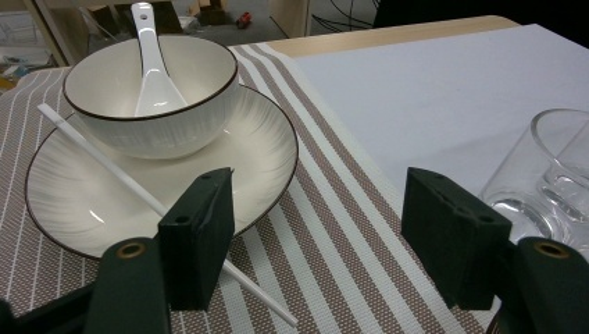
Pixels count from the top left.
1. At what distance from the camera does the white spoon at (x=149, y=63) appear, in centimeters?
23.7 centimeters.
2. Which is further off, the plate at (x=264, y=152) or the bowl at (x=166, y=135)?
The plate.
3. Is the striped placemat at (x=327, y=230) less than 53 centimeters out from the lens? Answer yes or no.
Yes.
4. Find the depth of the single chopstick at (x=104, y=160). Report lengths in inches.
7.7 inches.
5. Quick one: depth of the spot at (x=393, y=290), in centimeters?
18.9 centimeters.
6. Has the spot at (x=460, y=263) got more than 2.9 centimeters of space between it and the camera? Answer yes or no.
Yes.
